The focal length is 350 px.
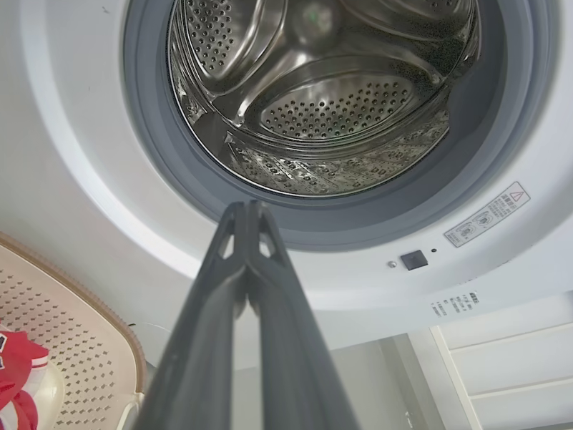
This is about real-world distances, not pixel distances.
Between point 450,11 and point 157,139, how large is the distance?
1.731ft

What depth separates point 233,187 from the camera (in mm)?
421

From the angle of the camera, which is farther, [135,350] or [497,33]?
[135,350]

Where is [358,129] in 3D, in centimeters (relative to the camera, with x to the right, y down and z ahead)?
(14.5, -17.3, 72.6)

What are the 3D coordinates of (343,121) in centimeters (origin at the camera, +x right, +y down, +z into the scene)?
(11.4, -18.9, 71.5)

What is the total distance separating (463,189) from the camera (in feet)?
1.114

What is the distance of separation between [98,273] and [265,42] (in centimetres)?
47.4

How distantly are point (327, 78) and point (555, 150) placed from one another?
43.2 centimetres

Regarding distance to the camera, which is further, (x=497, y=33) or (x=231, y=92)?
(x=231, y=92)

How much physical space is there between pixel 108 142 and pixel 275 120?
426 millimetres

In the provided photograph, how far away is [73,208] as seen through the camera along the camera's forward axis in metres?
0.375

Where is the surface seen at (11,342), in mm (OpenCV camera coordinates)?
(-310, 145, 375)

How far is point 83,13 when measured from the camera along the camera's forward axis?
265 mm

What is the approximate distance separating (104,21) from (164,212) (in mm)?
202

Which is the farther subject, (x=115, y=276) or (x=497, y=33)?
(x=115, y=276)

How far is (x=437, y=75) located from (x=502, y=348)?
1916 mm

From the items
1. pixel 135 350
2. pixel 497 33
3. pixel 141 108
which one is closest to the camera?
pixel 497 33

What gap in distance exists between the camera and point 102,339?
440 mm

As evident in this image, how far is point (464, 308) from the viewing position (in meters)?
0.415

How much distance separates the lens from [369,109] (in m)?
0.697

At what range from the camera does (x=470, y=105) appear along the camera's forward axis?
1.108 feet

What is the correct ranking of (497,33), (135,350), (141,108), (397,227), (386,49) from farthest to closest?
1. (386,49)
2. (135,350)
3. (397,227)
4. (141,108)
5. (497,33)

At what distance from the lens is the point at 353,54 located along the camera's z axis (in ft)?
2.061
